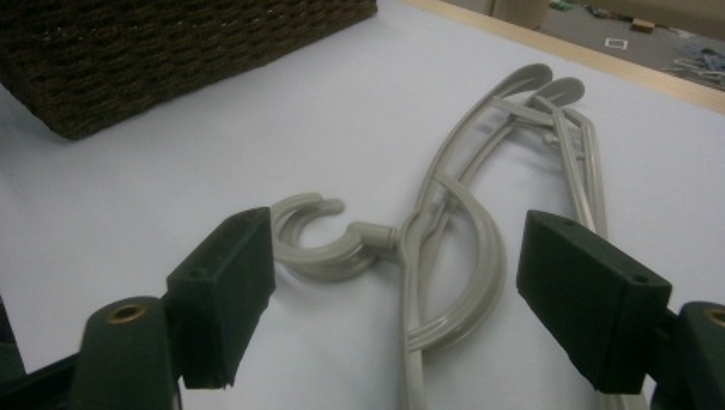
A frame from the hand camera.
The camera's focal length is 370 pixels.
quick q: the surface at (79, 287) under 0.09 m from the cam? Reply YES or NO. NO.
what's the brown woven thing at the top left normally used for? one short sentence It's a basket, normally used for storing or carrying things.
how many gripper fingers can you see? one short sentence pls Two gripper fingers are visible.
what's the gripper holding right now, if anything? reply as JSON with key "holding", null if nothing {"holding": null}
What's the range from the camera to the surface at (556, 253), in meters? ~0.085 m.
